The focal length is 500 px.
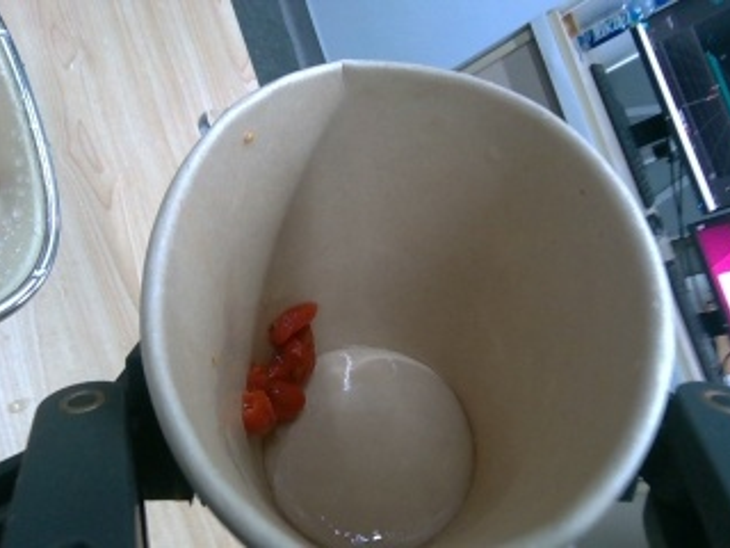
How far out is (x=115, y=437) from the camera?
6.0cm

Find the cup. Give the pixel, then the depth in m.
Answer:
(487, 263), 0.124 m

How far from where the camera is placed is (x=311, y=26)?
5.394 feet

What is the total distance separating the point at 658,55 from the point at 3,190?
5.865 feet

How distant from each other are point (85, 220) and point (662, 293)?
30.8 cm

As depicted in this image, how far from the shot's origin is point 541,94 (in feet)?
4.317

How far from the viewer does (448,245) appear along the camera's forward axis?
133 mm

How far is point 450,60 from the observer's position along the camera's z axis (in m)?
1.420

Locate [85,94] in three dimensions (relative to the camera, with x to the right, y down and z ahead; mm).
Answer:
(-187, -120, 317)

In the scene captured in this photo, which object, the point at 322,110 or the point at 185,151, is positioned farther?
the point at 185,151

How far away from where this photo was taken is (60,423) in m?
0.062

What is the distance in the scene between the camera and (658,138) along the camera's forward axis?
5.192ft

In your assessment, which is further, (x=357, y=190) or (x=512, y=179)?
(x=357, y=190)

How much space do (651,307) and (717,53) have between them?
1.782 meters

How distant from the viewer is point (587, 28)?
1.344 m

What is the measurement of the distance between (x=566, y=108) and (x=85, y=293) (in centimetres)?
127.5

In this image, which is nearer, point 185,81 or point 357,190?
point 357,190

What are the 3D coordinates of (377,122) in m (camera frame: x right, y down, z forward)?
(0.002, -0.032, 0.105)
